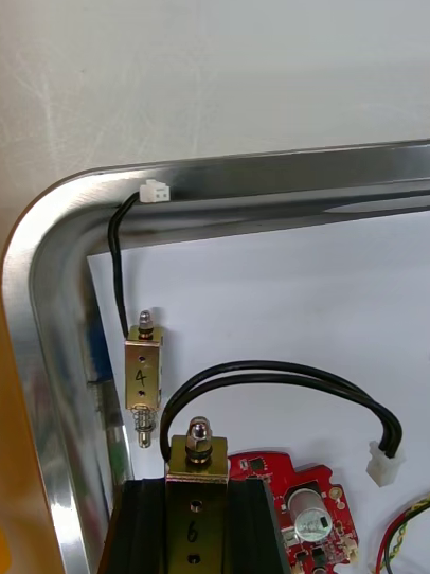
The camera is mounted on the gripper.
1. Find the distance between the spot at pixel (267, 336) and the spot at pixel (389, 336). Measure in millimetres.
53 mm
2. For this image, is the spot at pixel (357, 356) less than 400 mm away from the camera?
yes
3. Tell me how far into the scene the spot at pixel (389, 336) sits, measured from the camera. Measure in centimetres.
18.0 cm
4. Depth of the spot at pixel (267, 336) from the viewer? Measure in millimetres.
173 mm
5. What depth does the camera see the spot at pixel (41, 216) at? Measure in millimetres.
126 mm
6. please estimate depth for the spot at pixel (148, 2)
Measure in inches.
5.6 in
